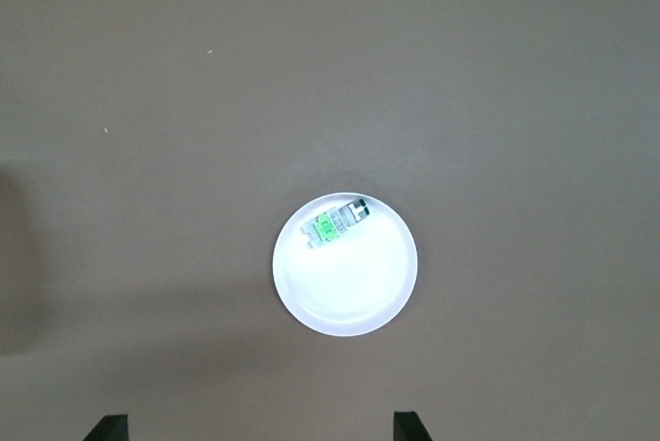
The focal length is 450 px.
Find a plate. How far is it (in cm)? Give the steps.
Pixel: (345, 291)
Edges: (272, 264), (417, 264)
Size in pixels = 417 − 272 = 145 px
True size ≈ 18.5 cm
Depth = focal length × true size ÷ size in pixels = 450 × 18.5 ÷ 145 = 57.4 cm
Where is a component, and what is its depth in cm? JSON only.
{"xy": [334, 220], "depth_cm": 55.5}
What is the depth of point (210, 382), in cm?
60.9
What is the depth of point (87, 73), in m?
0.57
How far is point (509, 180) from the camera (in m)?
0.58
